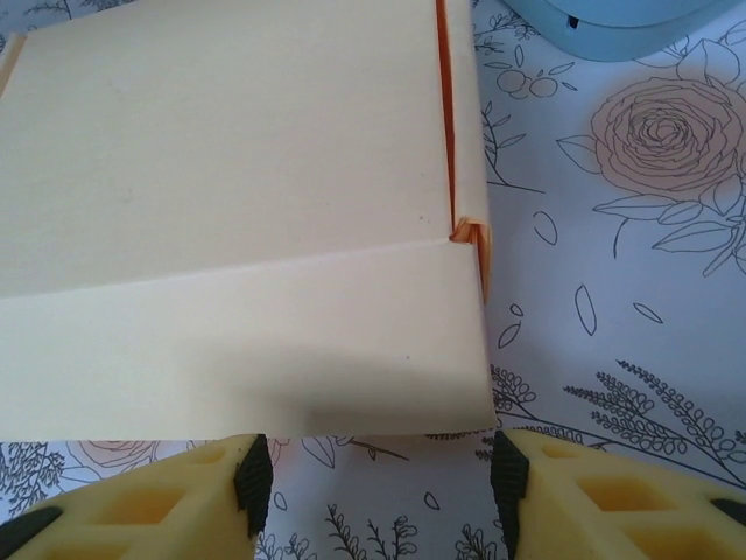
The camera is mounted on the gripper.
Please indicate whether the paper box at pixel x=245, y=230 is to the right or left of the gripper jaws in the image. -> left
Gripper should approach the paper box at pixel x=245, y=230. Up or down in the image? -> up
